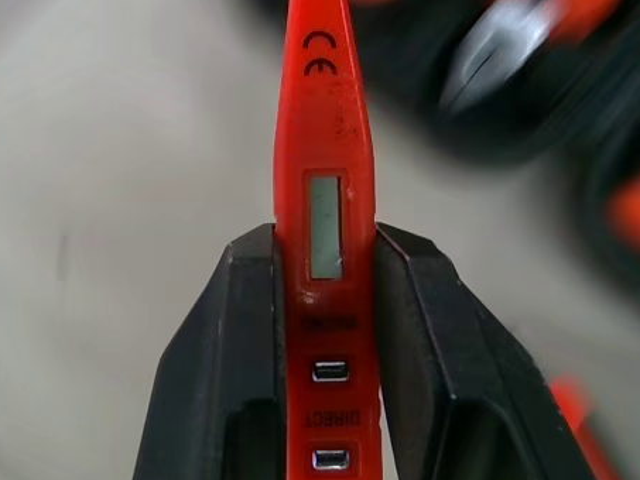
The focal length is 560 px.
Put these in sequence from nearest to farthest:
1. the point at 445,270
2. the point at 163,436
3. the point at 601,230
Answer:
the point at 163,436
the point at 445,270
the point at 601,230

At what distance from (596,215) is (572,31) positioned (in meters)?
0.06

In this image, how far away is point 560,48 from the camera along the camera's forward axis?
184 mm

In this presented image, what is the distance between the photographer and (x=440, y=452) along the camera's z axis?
65 millimetres

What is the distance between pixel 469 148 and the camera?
16.9 cm

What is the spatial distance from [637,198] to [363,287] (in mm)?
120

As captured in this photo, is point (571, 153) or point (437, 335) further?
point (571, 153)

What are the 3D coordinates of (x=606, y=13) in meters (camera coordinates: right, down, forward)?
(0.096, -0.076, 0.189)

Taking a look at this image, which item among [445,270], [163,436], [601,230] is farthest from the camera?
[601,230]

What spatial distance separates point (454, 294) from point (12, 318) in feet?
0.51

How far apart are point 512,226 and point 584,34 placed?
2.67 inches

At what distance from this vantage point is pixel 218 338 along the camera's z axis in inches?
2.64

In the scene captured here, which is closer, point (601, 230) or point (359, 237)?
point (359, 237)

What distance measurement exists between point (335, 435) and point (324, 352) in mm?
14

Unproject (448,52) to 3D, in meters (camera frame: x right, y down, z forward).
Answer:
(0.041, -0.061, 0.182)

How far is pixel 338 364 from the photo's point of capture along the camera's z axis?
90 millimetres

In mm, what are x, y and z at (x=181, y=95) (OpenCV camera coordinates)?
(-50, -52, 196)

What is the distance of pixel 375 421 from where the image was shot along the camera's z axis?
9.3 centimetres

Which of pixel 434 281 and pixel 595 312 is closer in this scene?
pixel 434 281

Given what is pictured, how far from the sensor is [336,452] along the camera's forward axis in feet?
0.30

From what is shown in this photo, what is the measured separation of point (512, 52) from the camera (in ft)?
0.60

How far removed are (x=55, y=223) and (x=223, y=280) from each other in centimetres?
13.0

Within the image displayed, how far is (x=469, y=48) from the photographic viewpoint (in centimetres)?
18.2
